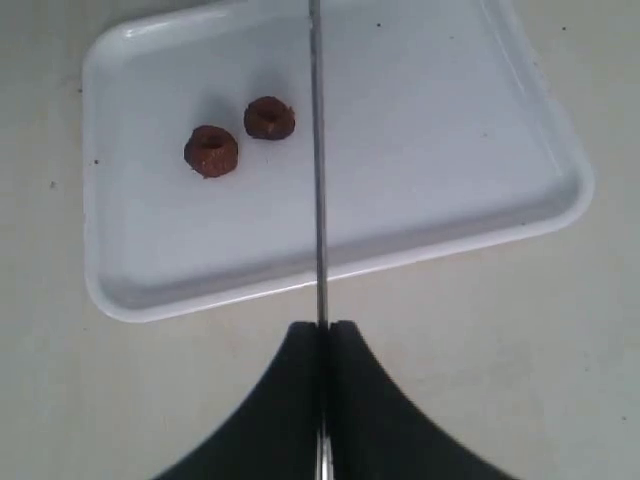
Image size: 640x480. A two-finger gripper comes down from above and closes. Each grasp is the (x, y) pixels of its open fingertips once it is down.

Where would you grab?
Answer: [[227, 104], [321, 151]]

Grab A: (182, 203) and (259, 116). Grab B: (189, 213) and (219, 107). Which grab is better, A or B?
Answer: B

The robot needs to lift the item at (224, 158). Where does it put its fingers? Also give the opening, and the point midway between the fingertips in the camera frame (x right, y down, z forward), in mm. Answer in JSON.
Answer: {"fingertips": [[210, 204], [224, 117]], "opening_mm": 56, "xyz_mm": [-56, -34, 276]}

